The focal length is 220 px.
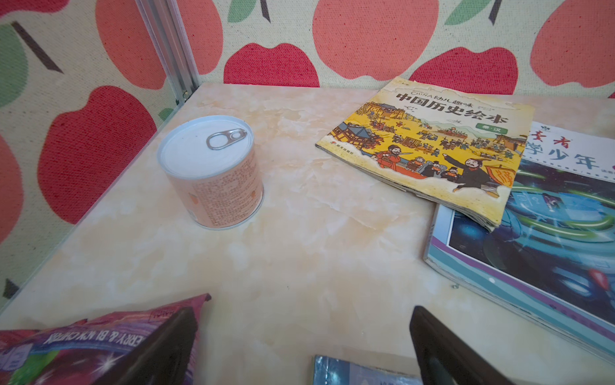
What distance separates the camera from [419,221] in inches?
7.97

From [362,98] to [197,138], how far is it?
0.262 meters

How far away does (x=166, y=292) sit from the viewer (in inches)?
6.33

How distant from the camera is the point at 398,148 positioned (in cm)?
25.6

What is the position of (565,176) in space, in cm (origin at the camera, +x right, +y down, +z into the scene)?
(26.4, -1.5, 23.2)

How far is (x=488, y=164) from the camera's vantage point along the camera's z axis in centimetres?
22.5

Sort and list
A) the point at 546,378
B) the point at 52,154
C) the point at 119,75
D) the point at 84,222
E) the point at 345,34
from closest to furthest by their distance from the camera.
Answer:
the point at 546,378
the point at 84,222
the point at 52,154
the point at 119,75
the point at 345,34

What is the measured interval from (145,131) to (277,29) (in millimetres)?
262

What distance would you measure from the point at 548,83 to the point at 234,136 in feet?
1.709

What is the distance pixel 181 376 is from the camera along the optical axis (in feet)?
0.276

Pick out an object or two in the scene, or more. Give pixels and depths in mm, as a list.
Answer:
- snack packet (75, 353): 114 mm
- can (213, 171): 156 mm

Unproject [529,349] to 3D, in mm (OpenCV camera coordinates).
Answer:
(139, 92, 143)

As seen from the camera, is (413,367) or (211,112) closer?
(413,367)

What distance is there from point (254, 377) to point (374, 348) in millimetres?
75

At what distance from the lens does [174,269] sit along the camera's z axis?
0.561 feet

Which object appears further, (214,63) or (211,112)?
(214,63)

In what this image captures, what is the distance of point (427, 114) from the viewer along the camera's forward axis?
0.299 meters

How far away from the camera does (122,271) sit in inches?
6.68
